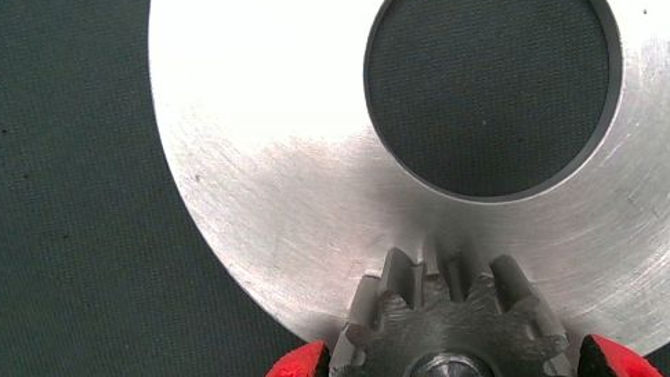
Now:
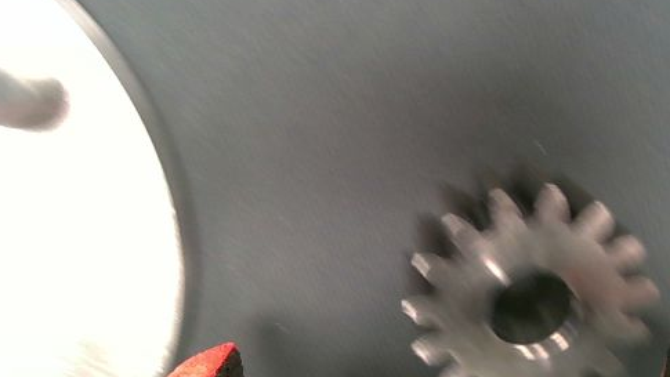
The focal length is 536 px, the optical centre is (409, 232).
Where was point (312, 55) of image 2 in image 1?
out of view
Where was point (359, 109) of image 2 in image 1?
out of view
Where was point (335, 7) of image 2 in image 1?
out of view
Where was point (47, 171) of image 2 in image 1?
out of view
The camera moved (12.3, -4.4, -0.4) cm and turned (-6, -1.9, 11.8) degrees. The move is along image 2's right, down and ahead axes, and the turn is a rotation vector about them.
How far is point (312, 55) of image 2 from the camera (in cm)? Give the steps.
In image 1: out of view, so can't triangulate
Depth: about 10.0 cm
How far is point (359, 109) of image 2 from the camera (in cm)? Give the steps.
In image 1: out of view, so can't triangulate
Depth: about 10.3 cm
